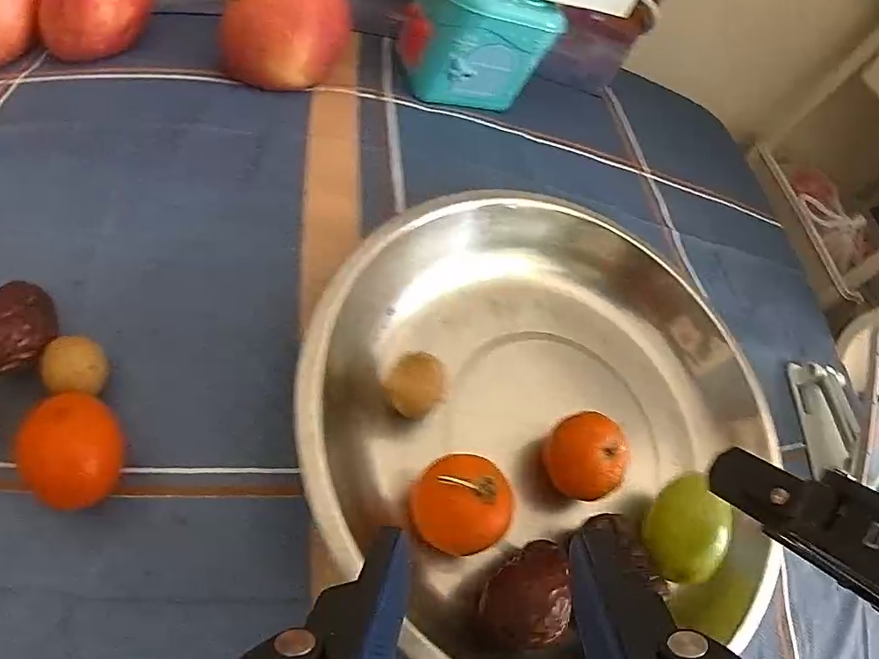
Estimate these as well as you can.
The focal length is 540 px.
In distance from the camera, the dark wrinkled date compared with the steel plate seen at x=537, y=273 is closer.
For the tan longan seen at x=414, y=383 to end up where the steel plate seen at x=537, y=273 is, the camera-frame move is 5 centimetres to the right, 6 centimetres up and 7 centimetres forward.
The dark wrinkled date is the target; the vertical direction the steel plate seen at x=537, y=273 needs to travel in the image is down.
